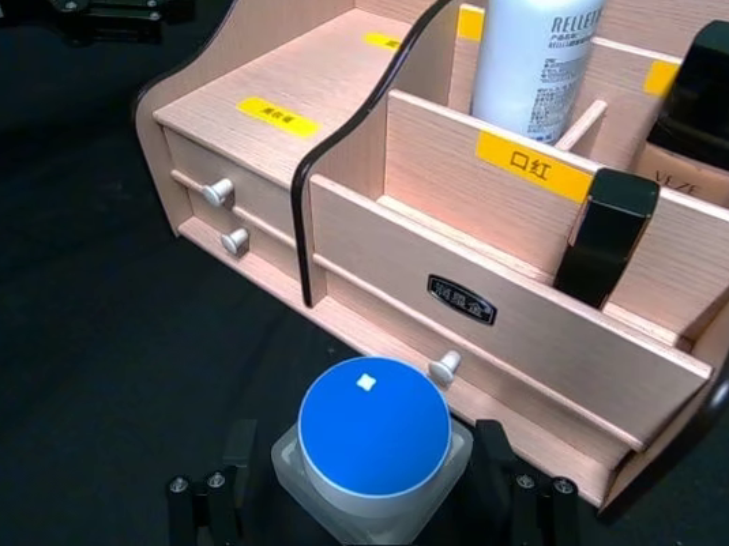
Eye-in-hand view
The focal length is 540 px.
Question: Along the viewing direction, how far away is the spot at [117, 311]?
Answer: about 29.1 centimetres

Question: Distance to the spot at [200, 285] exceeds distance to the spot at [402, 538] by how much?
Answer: about 11.1 centimetres

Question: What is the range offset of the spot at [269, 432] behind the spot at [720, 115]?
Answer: about 5.4 centimetres

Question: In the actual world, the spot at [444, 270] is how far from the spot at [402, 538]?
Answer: about 9.9 centimetres

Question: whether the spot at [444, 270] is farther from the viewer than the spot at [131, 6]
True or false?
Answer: false

